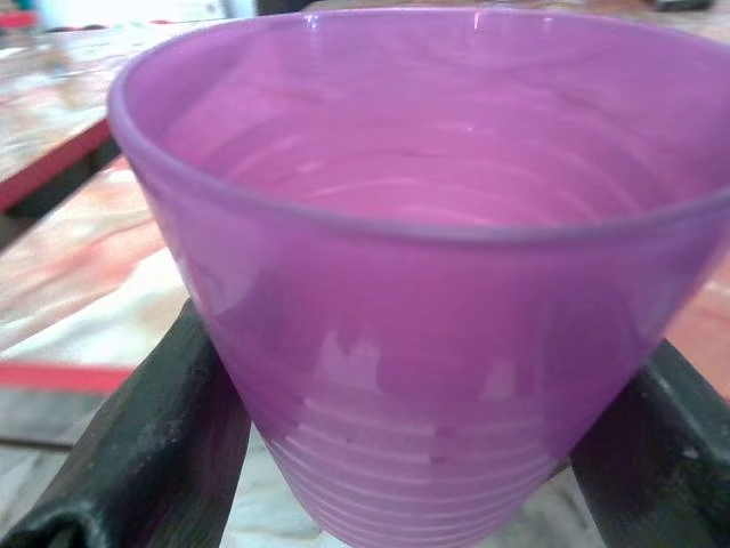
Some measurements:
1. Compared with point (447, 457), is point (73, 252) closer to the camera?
no
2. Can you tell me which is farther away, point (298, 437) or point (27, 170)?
point (27, 170)
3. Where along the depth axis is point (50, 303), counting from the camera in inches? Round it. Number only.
8
